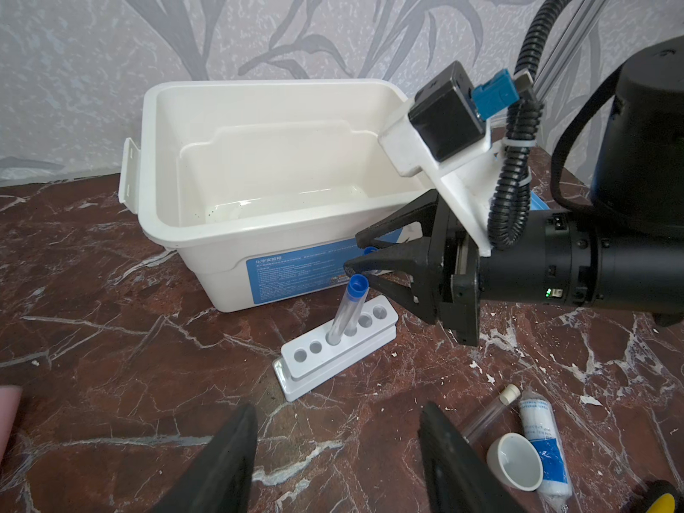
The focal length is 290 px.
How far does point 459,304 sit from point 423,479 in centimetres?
23.2

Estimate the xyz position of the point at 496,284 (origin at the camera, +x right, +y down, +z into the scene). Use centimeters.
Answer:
(9.5, 1.6, 17.8)

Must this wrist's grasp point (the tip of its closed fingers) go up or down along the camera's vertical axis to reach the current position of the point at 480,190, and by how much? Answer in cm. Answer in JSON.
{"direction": "up", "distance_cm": 8.6}

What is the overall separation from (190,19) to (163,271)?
13.35 inches

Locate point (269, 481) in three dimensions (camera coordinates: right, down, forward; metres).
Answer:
(-0.071, 0.205, 0.281)

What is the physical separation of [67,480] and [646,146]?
46.0cm

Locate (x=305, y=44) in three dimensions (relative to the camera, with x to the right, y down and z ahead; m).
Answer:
(-0.062, -0.340, 0.491)

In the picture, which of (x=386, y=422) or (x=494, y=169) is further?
(x=386, y=422)

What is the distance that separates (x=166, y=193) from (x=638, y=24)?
916 millimetres

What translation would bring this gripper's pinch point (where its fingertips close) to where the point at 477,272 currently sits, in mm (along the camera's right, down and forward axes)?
(79, -42, 71)

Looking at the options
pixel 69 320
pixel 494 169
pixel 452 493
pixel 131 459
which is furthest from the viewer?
pixel 69 320

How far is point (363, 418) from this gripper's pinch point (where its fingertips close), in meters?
0.261

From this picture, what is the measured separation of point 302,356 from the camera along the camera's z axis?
1.015 ft

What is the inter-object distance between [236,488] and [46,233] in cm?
50.3

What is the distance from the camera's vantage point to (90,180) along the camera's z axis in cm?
46.1

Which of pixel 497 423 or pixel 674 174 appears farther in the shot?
pixel 497 423

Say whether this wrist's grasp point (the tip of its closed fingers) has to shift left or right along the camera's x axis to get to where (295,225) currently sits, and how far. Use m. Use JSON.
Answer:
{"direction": "left", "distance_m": 0.039}

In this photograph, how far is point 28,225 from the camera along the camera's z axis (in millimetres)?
397

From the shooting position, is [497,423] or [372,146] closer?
[497,423]

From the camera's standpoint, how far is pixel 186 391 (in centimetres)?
31.3

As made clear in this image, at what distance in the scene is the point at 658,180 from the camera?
120 mm

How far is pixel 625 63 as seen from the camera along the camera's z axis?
126mm

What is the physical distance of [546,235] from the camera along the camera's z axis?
0.546ft

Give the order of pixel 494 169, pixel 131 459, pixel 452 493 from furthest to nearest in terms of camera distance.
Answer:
pixel 131 459 > pixel 494 169 > pixel 452 493

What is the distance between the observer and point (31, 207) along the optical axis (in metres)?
0.415

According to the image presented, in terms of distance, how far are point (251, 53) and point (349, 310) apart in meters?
0.442

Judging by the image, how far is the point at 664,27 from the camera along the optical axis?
0.558 metres
